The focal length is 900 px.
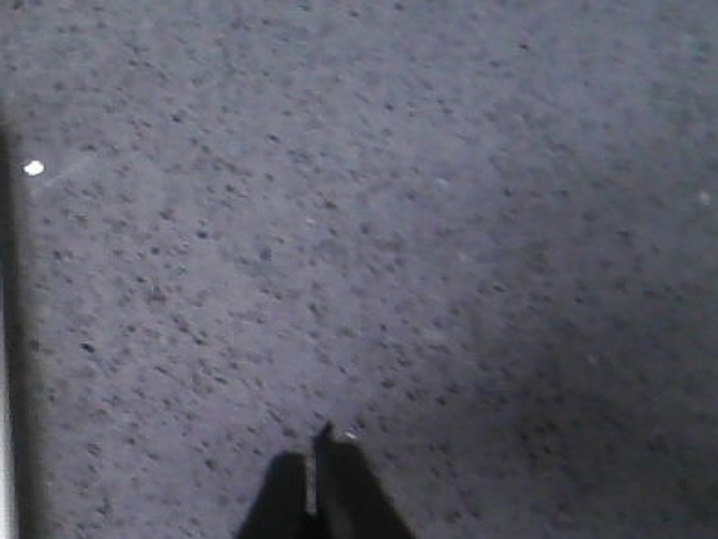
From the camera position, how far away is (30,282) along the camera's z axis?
0.282 metres

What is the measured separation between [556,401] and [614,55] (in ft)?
0.358

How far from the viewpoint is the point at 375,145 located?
0.934 ft

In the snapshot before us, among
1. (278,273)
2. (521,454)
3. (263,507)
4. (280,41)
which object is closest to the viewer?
(263,507)

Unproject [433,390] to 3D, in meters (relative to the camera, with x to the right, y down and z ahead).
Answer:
(0.022, 0.035, 0.262)

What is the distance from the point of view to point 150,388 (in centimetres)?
26.9

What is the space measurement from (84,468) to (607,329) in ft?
0.518

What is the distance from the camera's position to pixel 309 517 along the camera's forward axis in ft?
0.313

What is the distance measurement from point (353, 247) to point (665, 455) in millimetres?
105

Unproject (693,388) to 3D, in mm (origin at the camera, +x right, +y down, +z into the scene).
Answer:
(92, 33, 255)

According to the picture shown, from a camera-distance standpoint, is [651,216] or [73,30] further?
[73,30]

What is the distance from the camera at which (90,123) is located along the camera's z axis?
0.972ft

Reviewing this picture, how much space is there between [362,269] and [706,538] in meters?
0.118

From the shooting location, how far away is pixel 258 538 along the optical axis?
9.0 cm

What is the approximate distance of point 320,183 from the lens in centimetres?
28.3

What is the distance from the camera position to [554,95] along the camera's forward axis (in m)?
0.284

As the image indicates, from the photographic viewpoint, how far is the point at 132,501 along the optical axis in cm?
26.0

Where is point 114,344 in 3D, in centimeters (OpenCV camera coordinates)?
(-7.6, 2.3, 27.4)

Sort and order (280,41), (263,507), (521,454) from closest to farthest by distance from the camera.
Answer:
(263,507) → (521,454) → (280,41)

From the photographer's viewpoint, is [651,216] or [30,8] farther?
[30,8]
